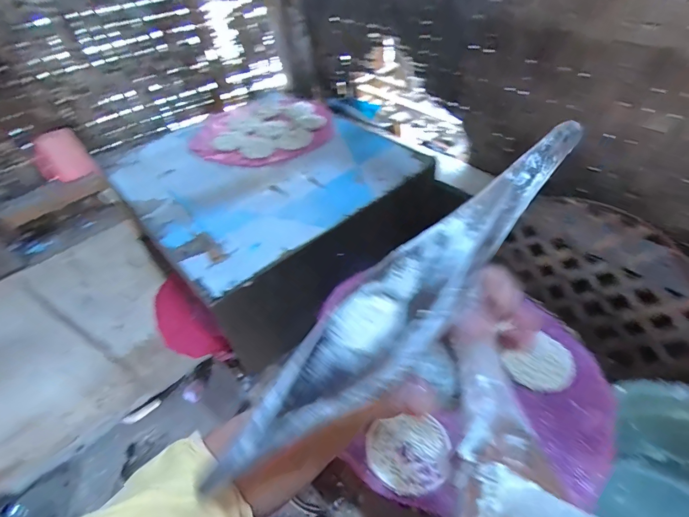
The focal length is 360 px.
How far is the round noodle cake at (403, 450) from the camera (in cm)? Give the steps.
Opposite edges: (365, 449), (451, 449)
Real size ≈ 9.3 cm
Apparent size = 451 - 365 = 86 px
Depth = focal length · real size / apparent size = 360 · 9.3 / 86 = 38.9 cm
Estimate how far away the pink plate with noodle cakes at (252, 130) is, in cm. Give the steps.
Opposite edges: (194, 153), (329, 109)
Real size ≈ 35.6 cm
Apparent size = √((329 - 194)² + (153 - 109)²) = 142 px
Depth = focal length · real size / apparent size = 360 · 35.6 / 142 = 90.3 cm
